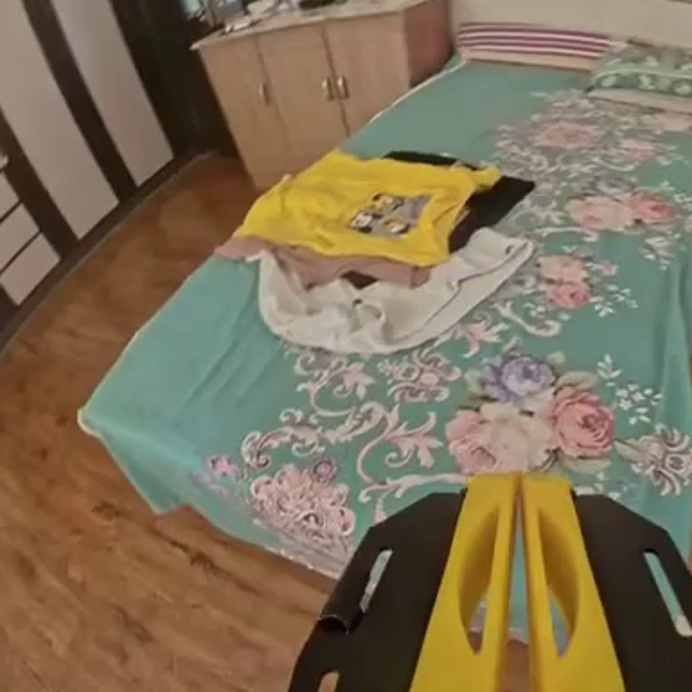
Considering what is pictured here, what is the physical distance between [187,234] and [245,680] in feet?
8.213

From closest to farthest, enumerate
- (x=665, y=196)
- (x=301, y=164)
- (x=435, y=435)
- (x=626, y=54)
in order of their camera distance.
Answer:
1. (x=435, y=435)
2. (x=665, y=196)
3. (x=626, y=54)
4. (x=301, y=164)

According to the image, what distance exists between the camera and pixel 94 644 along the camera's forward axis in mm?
1494

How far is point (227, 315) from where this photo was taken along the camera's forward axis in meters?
1.293

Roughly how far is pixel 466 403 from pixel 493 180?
790 mm

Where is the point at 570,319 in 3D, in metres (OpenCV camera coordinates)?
(0.444, -0.069, 0.963)

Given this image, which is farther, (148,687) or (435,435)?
(148,687)

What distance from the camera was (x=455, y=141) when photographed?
65.37 inches

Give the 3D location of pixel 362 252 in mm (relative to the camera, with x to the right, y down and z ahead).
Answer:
(33, -233, 1300)

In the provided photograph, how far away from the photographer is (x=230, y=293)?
4.442 feet

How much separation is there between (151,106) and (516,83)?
2.705 m

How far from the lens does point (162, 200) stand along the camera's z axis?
3.636 m

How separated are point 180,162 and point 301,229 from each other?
2.932m

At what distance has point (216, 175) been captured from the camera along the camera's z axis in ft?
11.894

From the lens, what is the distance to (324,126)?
2.590 metres

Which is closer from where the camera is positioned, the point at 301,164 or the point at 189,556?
the point at 189,556

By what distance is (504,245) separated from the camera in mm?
1178

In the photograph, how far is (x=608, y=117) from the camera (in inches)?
63.58

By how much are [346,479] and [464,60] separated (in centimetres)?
224.3

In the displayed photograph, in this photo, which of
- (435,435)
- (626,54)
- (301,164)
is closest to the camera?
(435,435)

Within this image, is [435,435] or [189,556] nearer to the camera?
[435,435]

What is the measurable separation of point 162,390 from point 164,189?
303.7 centimetres

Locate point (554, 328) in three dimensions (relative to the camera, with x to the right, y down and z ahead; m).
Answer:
(0.408, -0.048, 0.959)
